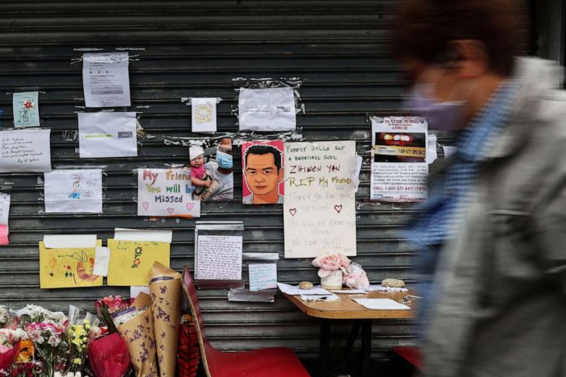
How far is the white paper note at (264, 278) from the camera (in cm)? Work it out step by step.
Opposite edges: (248, 276), (276, 276)
Physical span ≈ 23.1 cm
Apparent span = 276 - 248 = 28 px
Focal length ≈ 500 px
Distance from the camera = focal length · physical span / apparent span = 500 · 23.1 / 28 = 412.5 cm
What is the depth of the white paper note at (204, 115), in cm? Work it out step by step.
Opposite edges: (204, 97), (204, 133)
Physical span ≈ 29.1 cm
Apparent span = 133 - 97 = 36 px
Distance from the camera = focal length · physical span / apparent span = 500 · 29.1 / 36 = 404.2 cm
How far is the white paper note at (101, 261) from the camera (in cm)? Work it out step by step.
Opposite edges: (103, 246), (99, 276)
Physical span ≈ 24.0 cm
Apparent span = √((103 - 99)² + (276 - 246)²) = 30 px
Distance from the camera = focal length · physical span / apparent span = 500 · 24.0 / 30 = 400.0 cm
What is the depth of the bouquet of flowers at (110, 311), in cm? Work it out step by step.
Opposite edges: (94, 303), (131, 303)
Physical span ≈ 28.2 cm
Apparent span = 131 - 94 = 37 px
Distance from the camera = focal length · physical span / apparent span = 500 · 28.2 / 37 = 381.1 cm
